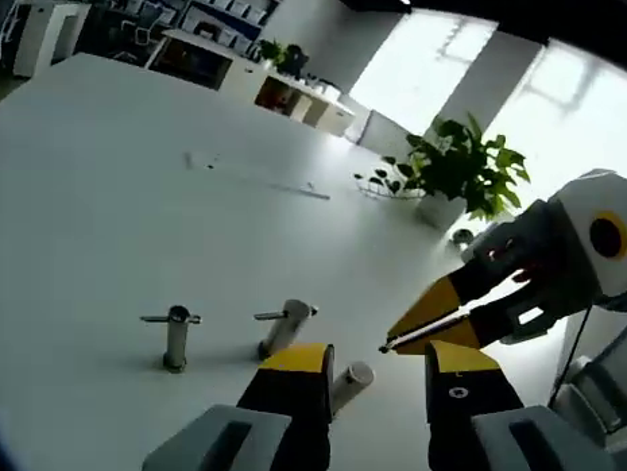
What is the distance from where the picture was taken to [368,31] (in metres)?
3.96

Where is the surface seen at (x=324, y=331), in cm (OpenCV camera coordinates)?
(0.9, 10.0, 28.8)

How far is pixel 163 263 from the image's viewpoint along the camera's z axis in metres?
0.25

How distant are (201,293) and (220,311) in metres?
0.03

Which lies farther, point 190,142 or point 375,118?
point 375,118

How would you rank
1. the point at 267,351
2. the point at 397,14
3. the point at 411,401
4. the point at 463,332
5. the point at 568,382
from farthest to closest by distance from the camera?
the point at 397,14, the point at 568,382, the point at 411,401, the point at 267,351, the point at 463,332

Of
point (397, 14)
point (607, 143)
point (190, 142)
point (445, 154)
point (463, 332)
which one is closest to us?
point (463, 332)

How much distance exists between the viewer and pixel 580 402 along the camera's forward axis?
0.76 meters

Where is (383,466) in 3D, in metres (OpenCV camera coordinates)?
(0.045, 0.192, 0.175)

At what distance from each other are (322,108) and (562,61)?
9.056ft

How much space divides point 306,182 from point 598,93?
9.432 feet

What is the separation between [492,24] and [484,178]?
126.71 inches

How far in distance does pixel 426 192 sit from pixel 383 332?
20.80 inches

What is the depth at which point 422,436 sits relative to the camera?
0.693 feet

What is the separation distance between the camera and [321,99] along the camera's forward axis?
10.072 feet

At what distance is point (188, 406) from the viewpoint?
0.529ft

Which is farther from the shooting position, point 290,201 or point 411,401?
point 290,201

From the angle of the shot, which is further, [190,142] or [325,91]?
[325,91]

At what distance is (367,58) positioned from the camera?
3.89 meters

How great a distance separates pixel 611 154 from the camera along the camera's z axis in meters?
1.31

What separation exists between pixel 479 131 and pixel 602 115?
2206mm

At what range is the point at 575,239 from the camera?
0.11 meters

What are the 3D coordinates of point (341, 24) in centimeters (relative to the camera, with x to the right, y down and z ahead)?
(34.2, -410.4, 450.3)
